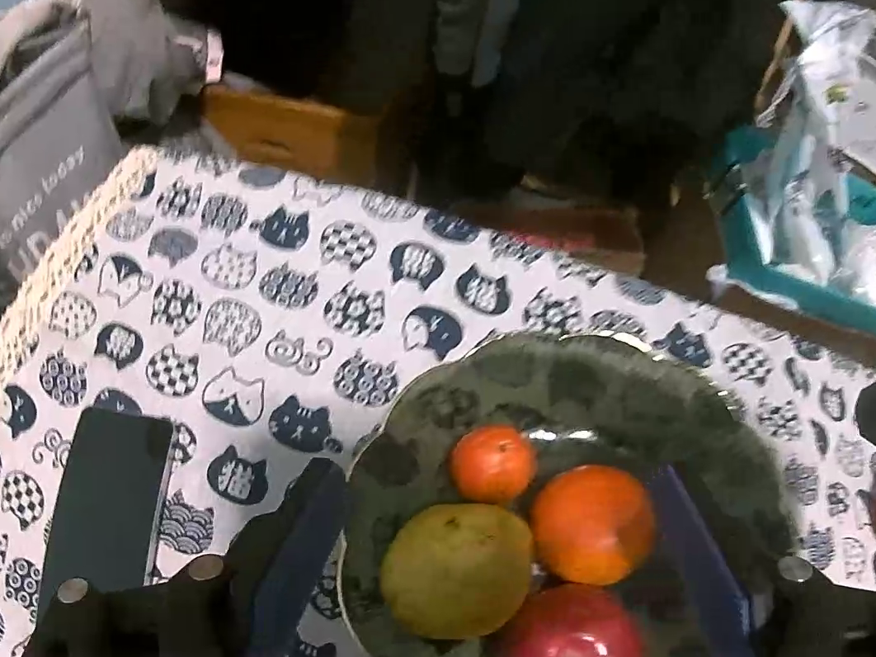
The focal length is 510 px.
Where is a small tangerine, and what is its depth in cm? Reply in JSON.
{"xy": [494, 464], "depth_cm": 25.7}
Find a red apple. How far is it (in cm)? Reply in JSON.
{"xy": [572, 654], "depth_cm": 18.5}
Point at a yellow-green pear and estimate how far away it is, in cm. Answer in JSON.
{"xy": [457, 571], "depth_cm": 20.3}
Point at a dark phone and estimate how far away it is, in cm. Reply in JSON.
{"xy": [106, 509], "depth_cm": 21.2}
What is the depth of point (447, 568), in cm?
20.4
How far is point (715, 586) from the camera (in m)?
0.077
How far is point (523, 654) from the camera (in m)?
0.188
